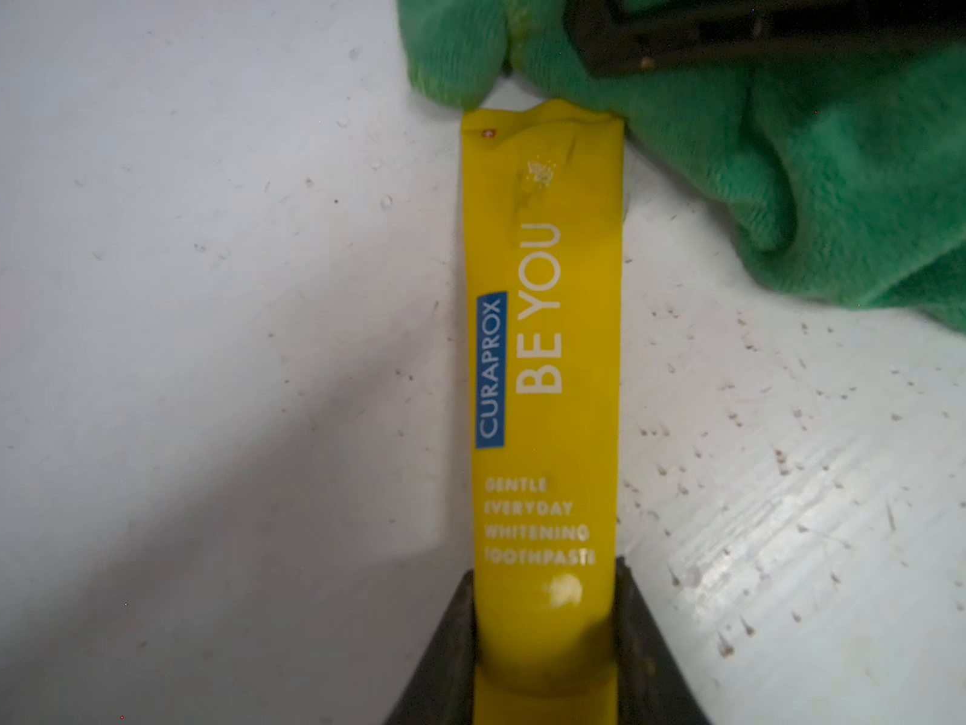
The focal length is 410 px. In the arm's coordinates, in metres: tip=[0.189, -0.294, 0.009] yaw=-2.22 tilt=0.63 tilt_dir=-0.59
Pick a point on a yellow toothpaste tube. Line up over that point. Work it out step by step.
Yellow toothpaste tube: pixel (543, 376)
Spot straight below the gripper: (539, 585)
Gap right in the image ≈ 0.002 m
Gap up in the image ≈ 0.045 m
Image right, in the arm's axes = (cos(yaw), sin(yaw)) = (cos(-2.22), sin(-2.22)) = (-0.605, -0.797)
Image up, in the arm's axes = (-sin(yaw), cos(yaw)) = (0.797, -0.605)
Move = gap right × image right + gap up × image up = 0.002 × (-0.605, -0.797) + 0.045 × (0.797, -0.605) = (0.035, -0.029) m
Target = tip + move = (0.189, -0.294) + (0.035, -0.029) = (0.224, -0.323) m
Distance to move = √(0.035² + (-0.029)²) = 0.045 m
Lined up before the move (within 0.02 m)? 0.045 ≥ 0.02, so no
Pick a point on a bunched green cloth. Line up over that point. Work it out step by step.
Bunched green cloth: pixel (872, 190)
Spot straight below the gripper: (539, 585)
Gap right in the image ≈ 0.063 m
Gap up in the image ≈ 0.074 m
Image right, in the arm's axes = (cos(yaw), sin(yaw)) = (cos(-2.22), sin(-2.22)) = (-0.605, -0.797)
Image up, in the arm's axes = (-sin(yaw), cos(yaw)) = (0.797, -0.605)
Move = gap right × image right + gap up × image up = 0.063 × (-0.605, -0.797) + 0.074 × (0.797, -0.605) = (0.021, -0.095) m
Target = tip + move = (0.189, -0.294) + (0.021, -0.095) = (0.210, -0.389) m
Distance to move = √(0.021² + (-0.095)²) = 0.097 m
Lined up before the move (within 0.02 m)? 0.097 ≥ 0.02, so no
